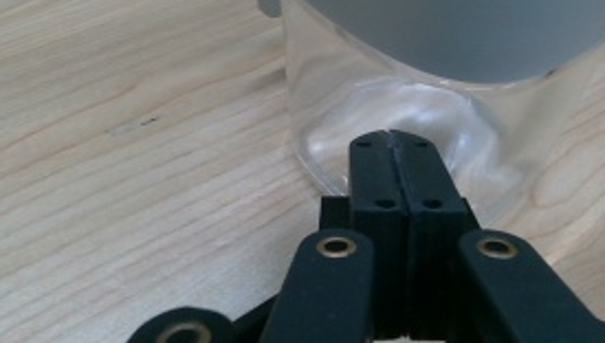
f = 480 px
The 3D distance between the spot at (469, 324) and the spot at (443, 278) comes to 12 millimeters.
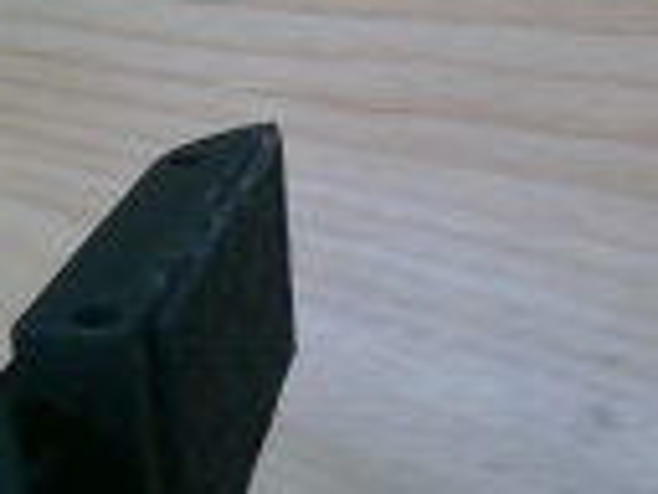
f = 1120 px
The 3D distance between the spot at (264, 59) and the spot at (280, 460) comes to 70 millimeters.
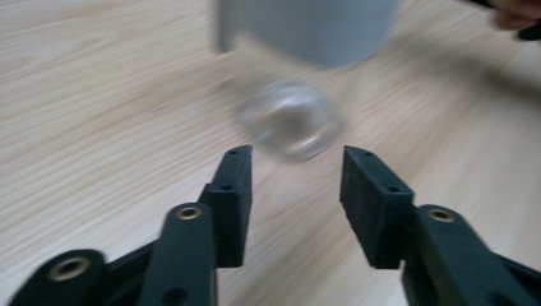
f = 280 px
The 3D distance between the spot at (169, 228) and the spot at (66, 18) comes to 394 millimeters.
